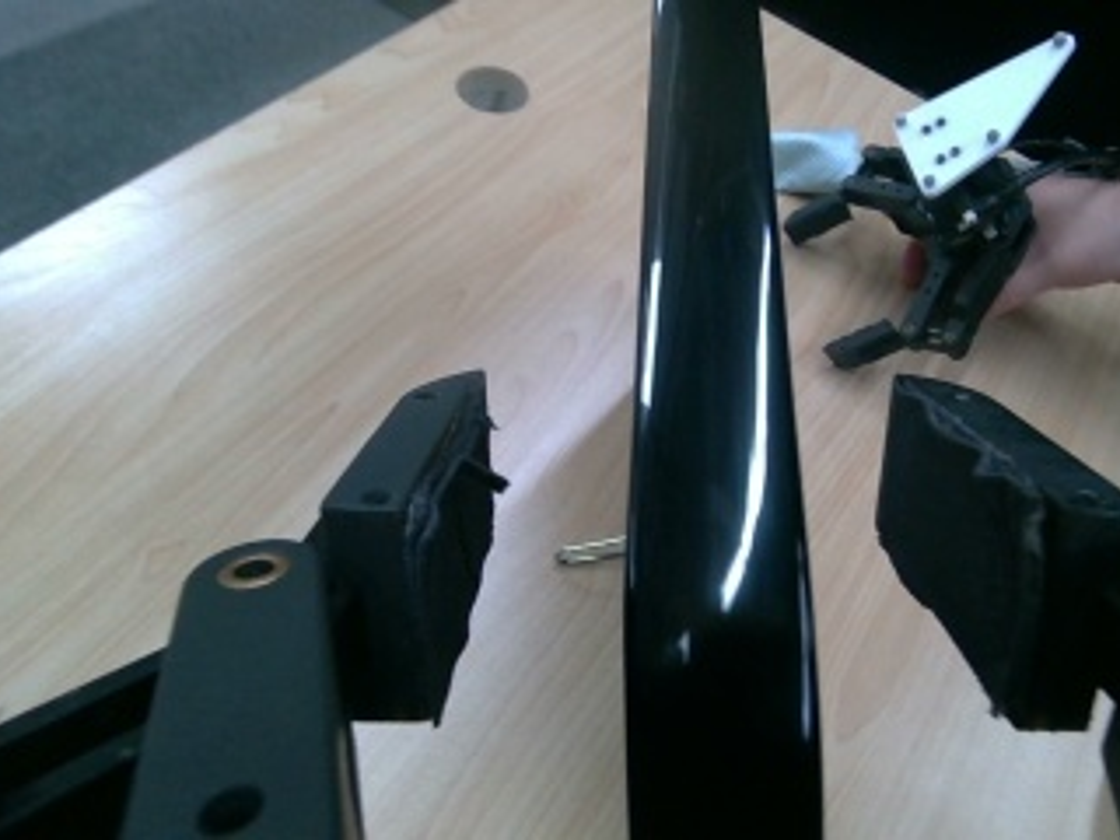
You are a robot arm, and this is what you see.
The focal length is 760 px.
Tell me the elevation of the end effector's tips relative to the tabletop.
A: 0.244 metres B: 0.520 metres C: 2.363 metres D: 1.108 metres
A
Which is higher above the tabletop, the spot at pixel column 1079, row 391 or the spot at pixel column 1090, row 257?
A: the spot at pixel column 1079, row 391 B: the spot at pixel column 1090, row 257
B
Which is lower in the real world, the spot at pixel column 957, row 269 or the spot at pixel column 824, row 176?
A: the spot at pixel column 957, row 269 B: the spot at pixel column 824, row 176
B
